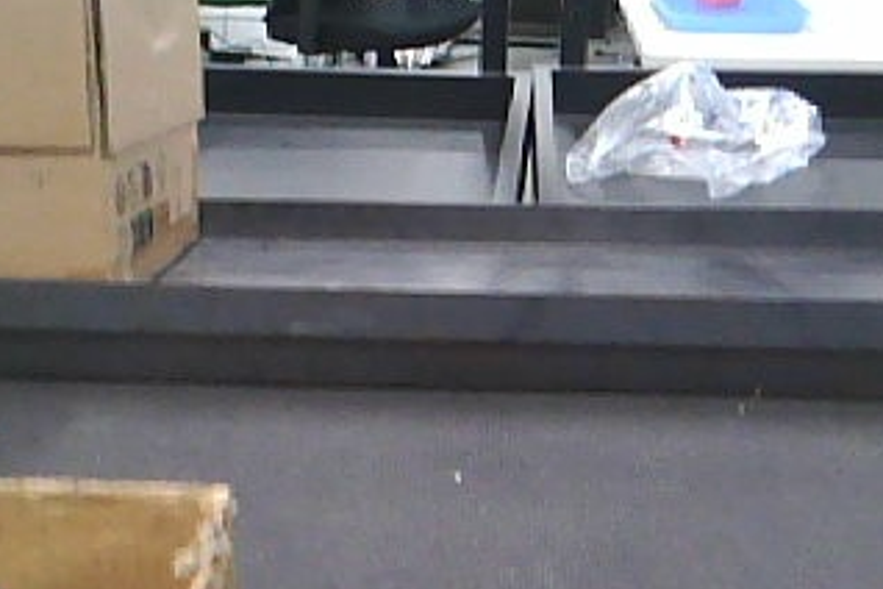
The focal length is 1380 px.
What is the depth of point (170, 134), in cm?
105.3
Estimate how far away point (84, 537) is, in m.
0.486
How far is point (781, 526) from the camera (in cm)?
80.6
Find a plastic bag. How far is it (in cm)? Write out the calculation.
Pixel: (673, 123)
Opposite edges: (597, 119), (823, 145)
Span in the image = √((823 − 597)² + (145 − 119)²) = 227 px
Real span ≈ 26.6 cm
Depth = focal length × real span ÷ span in the image = 1380 × 26.6 ÷ 227 = 161.7 cm
